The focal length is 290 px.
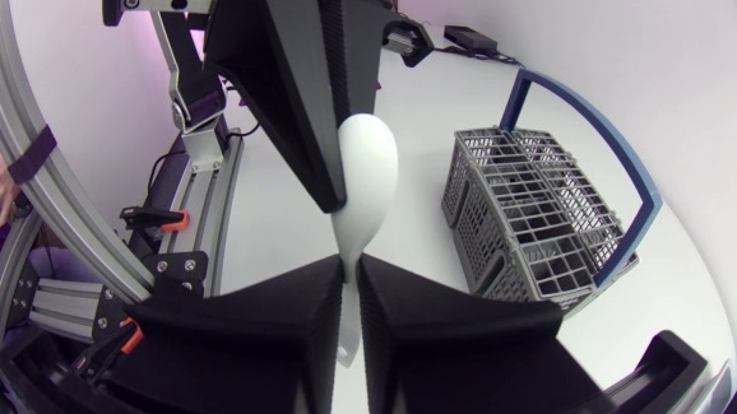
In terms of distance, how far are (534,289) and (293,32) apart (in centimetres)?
22.4

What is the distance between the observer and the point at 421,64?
80.7 cm

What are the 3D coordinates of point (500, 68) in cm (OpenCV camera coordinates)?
(45.7, -46.2, 83.3)

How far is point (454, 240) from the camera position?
0.360m

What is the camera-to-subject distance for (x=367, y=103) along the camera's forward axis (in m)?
0.093

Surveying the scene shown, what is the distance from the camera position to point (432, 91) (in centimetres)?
67.0

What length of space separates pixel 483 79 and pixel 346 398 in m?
0.831

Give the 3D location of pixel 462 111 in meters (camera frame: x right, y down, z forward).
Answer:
(0.212, -0.210, 0.600)

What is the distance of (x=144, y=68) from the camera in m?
1.322

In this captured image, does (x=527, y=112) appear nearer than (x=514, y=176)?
No

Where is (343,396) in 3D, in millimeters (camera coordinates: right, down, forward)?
(-21, 184, 236)

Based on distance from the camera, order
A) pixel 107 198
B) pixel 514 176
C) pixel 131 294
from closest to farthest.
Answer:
pixel 131 294 < pixel 514 176 < pixel 107 198

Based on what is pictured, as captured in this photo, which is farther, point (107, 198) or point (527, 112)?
point (107, 198)

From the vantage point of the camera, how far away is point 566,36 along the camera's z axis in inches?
23.59

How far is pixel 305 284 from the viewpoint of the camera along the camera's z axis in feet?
0.224

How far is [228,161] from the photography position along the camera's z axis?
1.382ft

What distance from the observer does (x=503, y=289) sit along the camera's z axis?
0.783 feet

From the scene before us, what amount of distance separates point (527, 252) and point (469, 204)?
105 millimetres

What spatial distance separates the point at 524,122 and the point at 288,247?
1.855 feet

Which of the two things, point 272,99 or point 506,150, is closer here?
point 272,99

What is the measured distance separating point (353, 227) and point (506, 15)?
1157 mm

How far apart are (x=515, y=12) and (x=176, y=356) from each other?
1178 mm

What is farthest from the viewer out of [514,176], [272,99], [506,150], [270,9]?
[506,150]
